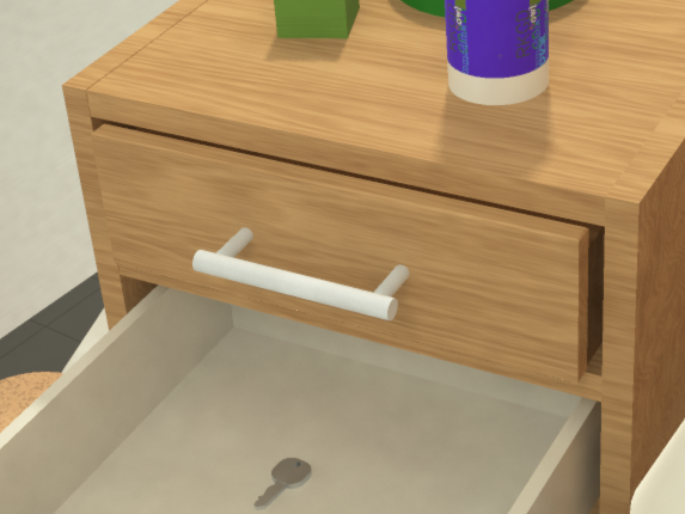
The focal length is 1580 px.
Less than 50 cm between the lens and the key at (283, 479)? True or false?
false
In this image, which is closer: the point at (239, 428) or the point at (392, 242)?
the point at (392, 242)
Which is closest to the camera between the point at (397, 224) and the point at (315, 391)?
the point at (397, 224)
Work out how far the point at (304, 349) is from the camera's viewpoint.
approx. 96.1 cm
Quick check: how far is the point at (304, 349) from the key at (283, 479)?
approx. 12.1 cm
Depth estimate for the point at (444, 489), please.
approx. 84.8 cm
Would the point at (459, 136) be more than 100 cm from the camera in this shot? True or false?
false
